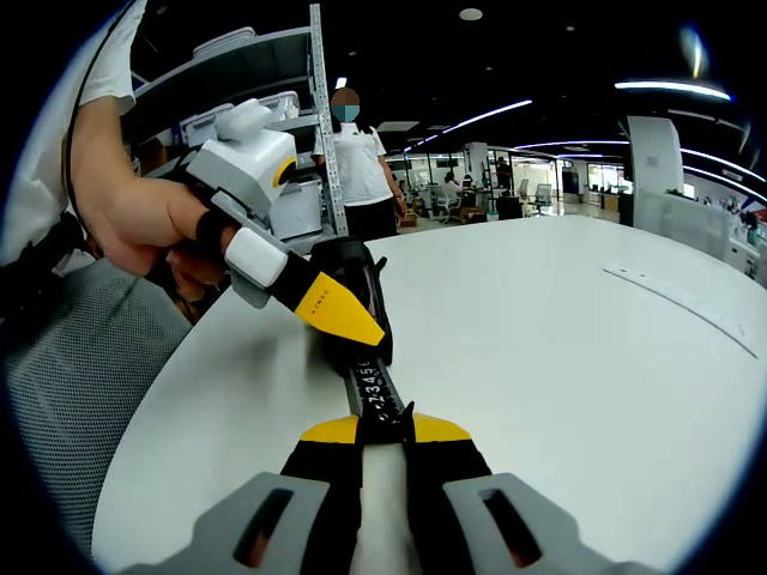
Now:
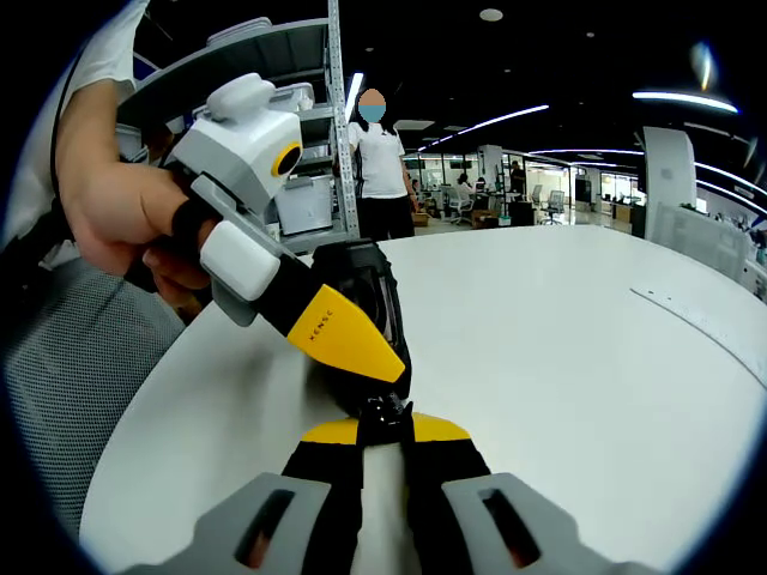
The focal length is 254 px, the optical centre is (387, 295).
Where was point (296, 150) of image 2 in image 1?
[292, 164]
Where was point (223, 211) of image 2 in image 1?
[240, 219]
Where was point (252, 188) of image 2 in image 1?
[259, 199]
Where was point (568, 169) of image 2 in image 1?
[554, 162]
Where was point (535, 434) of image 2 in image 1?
[500, 385]
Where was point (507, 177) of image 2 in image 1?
[493, 173]
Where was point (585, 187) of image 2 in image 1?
[572, 179]
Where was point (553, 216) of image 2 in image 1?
[541, 209]
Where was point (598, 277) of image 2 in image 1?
[572, 261]
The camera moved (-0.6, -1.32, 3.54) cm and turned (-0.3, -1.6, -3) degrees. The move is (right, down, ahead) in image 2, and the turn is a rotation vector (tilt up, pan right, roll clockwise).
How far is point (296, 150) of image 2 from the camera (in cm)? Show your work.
In image 1: (292, 164)
Lens distortion: too large to triangulate
Estimated depth ~ 13.9 cm
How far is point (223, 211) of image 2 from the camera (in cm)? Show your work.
In image 1: (240, 219)
Lens distortion: too large to triangulate
Estimated depth ~ 8.9 cm
